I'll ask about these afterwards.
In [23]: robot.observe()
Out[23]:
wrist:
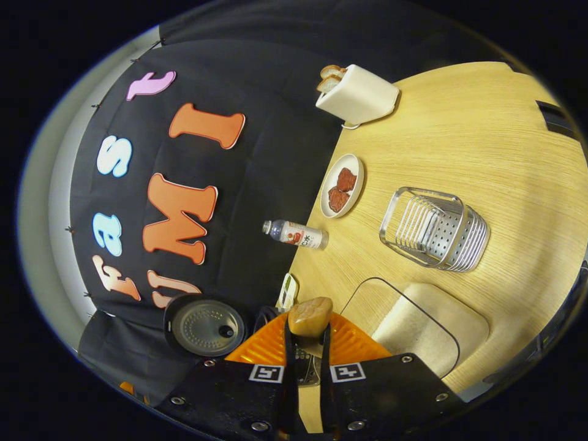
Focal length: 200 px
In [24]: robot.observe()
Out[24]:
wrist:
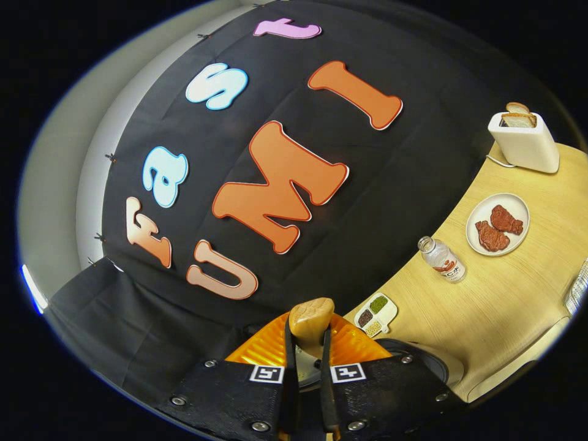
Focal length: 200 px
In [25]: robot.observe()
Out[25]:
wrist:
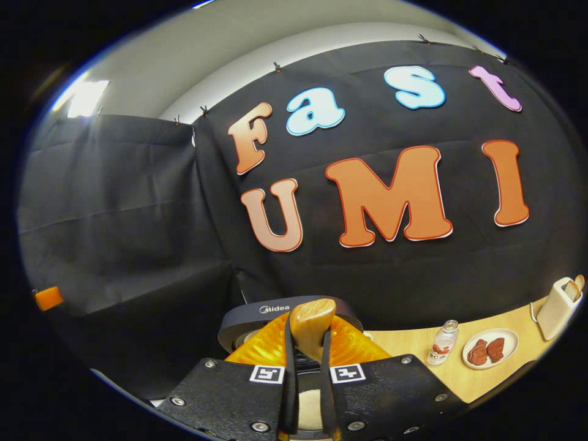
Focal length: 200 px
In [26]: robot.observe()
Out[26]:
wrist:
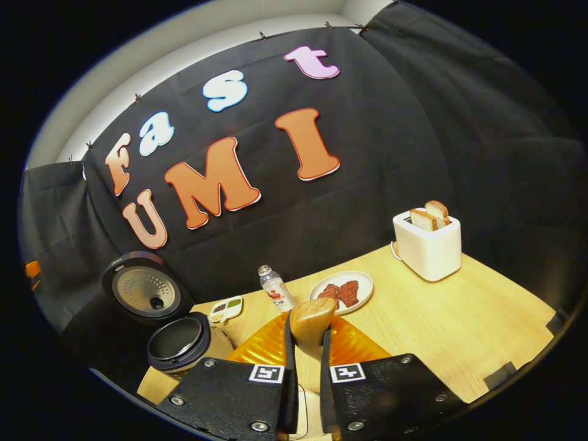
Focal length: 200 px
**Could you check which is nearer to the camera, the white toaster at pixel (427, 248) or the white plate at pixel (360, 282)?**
the white toaster

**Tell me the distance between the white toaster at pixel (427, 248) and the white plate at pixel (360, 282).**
23.6 centimetres

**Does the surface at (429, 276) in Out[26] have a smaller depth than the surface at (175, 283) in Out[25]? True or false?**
true

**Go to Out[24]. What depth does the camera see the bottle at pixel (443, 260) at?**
32.3 centimetres

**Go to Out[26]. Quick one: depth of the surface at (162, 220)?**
72.0 centimetres

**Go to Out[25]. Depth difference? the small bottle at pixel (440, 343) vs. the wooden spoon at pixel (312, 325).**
16.3 centimetres

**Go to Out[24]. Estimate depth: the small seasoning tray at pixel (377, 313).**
54.3 centimetres

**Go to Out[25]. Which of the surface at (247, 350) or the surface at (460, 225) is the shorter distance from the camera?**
the surface at (247, 350)

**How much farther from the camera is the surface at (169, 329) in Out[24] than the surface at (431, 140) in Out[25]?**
21.1 centimetres

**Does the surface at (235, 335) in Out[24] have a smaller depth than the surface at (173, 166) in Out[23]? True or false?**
false

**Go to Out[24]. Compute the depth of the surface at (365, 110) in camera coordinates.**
42.2 centimetres

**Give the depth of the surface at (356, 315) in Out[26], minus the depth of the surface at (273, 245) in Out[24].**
-17.8 centimetres

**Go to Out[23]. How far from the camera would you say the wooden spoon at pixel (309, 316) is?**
10.4 centimetres

